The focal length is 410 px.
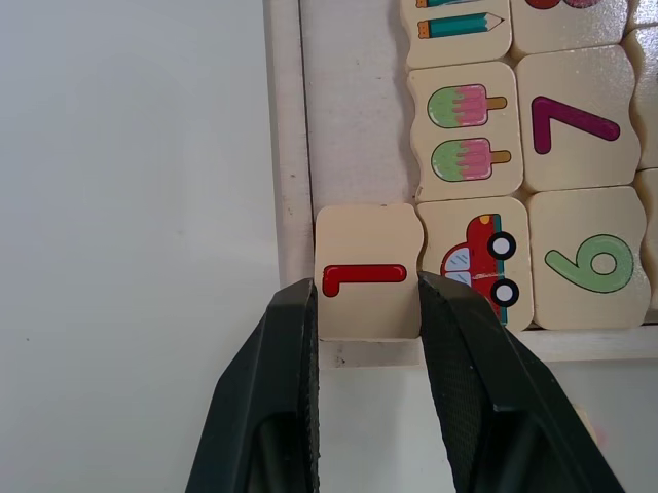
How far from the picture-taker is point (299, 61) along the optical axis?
0.368ft

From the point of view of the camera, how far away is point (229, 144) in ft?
0.38

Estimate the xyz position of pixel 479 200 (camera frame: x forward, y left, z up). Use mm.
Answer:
(107, -40, 12)

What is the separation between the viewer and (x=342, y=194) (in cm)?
11.2

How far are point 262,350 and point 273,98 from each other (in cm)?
7.4

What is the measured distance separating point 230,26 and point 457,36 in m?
0.06

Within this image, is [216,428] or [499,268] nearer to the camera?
[216,428]

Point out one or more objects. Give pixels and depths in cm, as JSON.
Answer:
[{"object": "red numeral", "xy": [368, 271], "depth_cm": 10.0}]

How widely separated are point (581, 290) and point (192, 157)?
113 mm

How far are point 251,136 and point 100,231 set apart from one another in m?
0.05

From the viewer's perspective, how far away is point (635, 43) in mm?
103

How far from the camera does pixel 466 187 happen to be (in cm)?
10.7

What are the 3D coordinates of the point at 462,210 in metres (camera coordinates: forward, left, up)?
(0.108, -0.035, 0.009)

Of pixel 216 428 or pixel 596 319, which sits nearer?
pixel 216 428

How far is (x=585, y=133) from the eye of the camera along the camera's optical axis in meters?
0.10

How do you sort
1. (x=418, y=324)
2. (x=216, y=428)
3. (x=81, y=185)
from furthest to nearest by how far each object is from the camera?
1. (x=81, y=185)
2. (x=418, y=324)
3. (x=216, y=428)

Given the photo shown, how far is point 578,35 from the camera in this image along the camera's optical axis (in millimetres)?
104

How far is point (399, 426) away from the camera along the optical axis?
113mm
